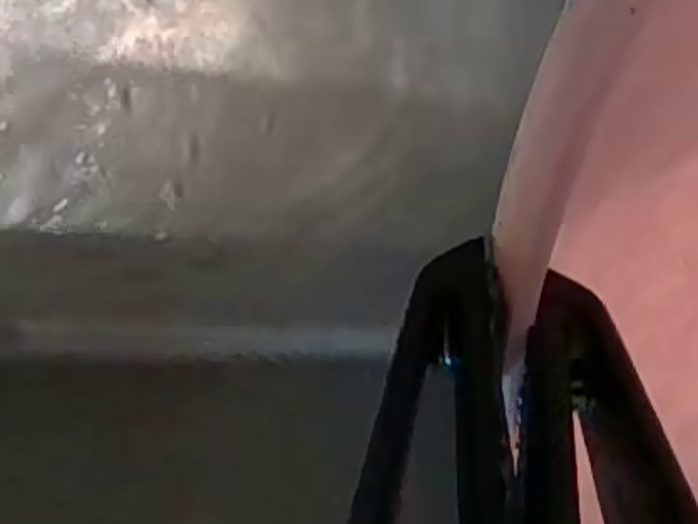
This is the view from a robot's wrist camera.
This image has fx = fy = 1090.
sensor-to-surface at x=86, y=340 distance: 44.9 centimeters
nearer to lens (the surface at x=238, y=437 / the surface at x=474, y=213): the surface at x=238, y=437
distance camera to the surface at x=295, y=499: 40.3 centimeters
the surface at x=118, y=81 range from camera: 42.6 centimeters
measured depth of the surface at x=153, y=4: 41.9 centimeters
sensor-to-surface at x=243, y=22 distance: 43.5 centimeters
